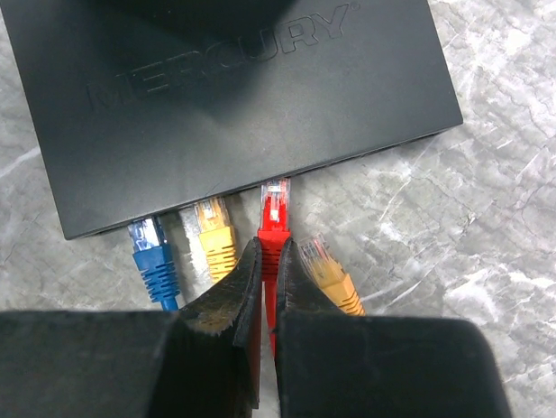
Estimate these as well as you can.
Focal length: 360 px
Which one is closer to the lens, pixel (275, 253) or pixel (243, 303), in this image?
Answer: pixel (243, 303)
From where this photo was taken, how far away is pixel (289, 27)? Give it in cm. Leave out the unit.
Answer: 13.3
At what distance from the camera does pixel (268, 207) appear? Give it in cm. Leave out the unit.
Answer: 14.3
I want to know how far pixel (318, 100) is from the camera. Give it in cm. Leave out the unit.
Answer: 13.1
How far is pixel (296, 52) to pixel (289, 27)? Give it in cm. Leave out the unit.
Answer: 1.0
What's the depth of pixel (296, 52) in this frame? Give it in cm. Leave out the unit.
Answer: 13.2
